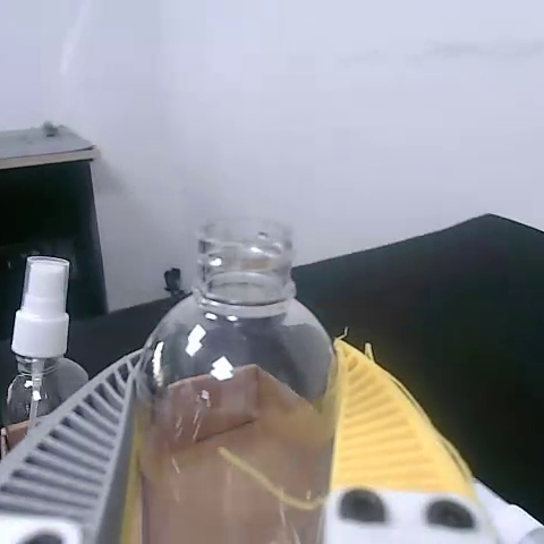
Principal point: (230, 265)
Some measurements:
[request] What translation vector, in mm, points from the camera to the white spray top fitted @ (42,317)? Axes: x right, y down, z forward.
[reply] (-83, 23, 230)
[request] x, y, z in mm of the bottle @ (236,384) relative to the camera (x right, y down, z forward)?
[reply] (1, 24, 102)
